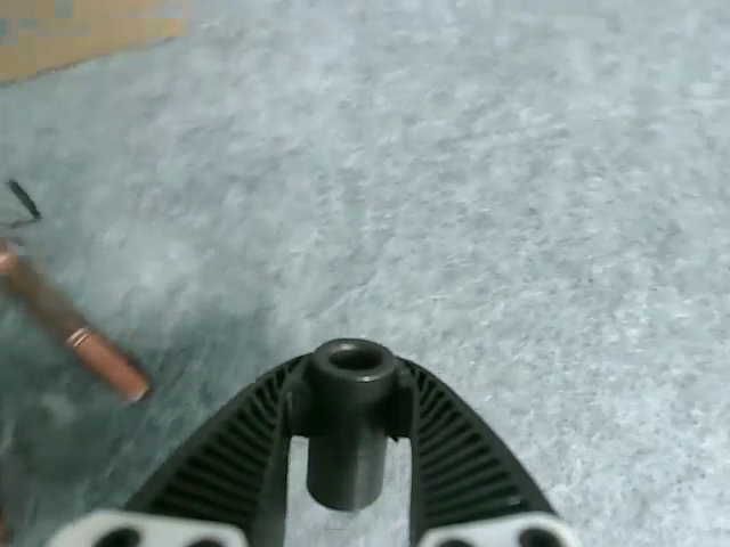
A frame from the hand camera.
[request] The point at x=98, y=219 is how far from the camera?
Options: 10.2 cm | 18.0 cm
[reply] 18.0 cm
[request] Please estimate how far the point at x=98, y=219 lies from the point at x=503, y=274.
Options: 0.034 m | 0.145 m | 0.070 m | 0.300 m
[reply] 0.145 m
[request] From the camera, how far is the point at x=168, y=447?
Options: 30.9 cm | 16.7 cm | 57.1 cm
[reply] 16.7 cm
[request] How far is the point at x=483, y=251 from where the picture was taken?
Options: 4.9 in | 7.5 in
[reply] 7.5 in
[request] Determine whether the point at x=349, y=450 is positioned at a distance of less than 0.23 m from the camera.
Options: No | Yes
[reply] Yes
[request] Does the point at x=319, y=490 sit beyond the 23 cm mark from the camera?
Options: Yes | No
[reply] No
